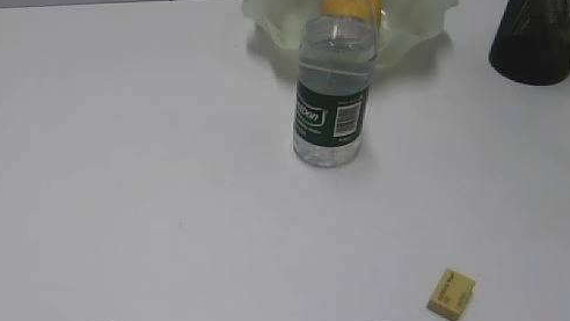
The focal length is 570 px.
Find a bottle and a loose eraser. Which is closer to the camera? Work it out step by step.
Bottle: pixel (331, 101), depth ≈ 44.0 cm
Loose eraser: pixel (451, 293), depth ≈ 39.2 cm
Comparison: 39.2 < 44.0
Closer: loose eraser
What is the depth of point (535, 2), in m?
0.51
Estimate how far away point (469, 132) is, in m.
0.52
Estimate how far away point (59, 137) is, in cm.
52.5
